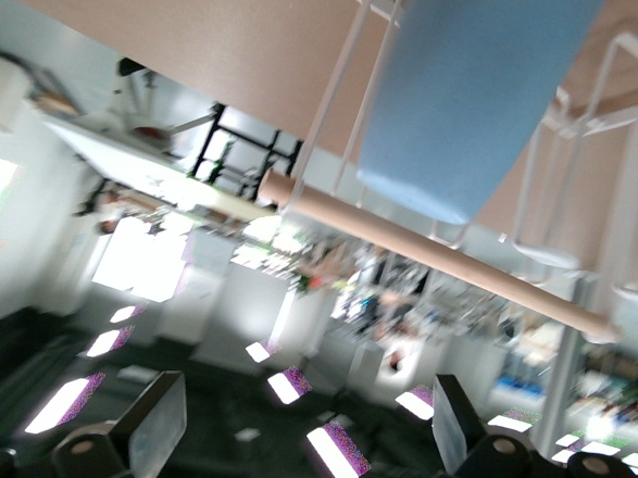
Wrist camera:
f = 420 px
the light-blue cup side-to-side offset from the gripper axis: 6.1 cm to the right.
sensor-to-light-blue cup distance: 15.5 cm.
